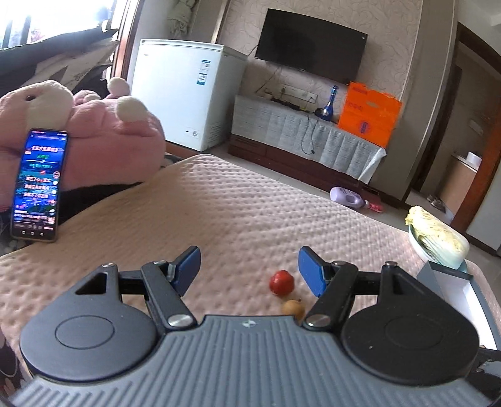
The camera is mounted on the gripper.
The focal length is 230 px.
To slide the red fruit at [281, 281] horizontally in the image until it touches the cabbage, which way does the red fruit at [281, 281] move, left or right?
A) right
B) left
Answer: A
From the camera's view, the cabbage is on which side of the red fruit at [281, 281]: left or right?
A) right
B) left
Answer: A
